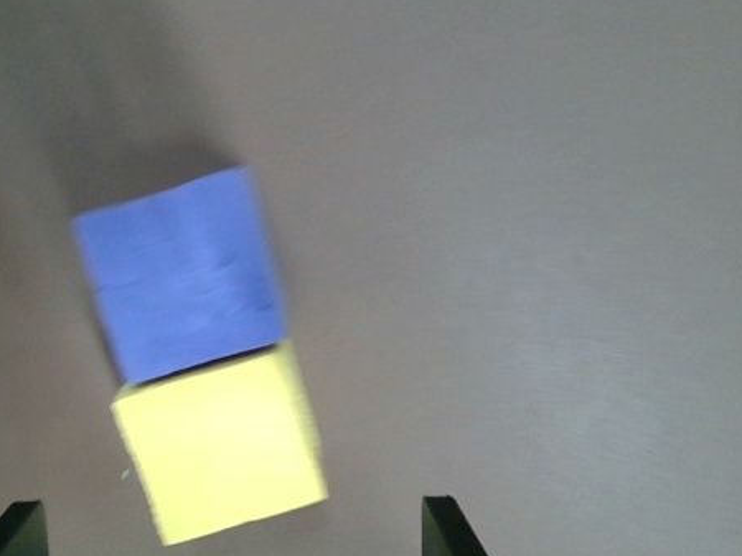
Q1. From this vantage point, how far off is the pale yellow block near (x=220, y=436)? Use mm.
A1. 229 millimeters

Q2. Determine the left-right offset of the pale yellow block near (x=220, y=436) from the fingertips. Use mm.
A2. left 9 millimeters

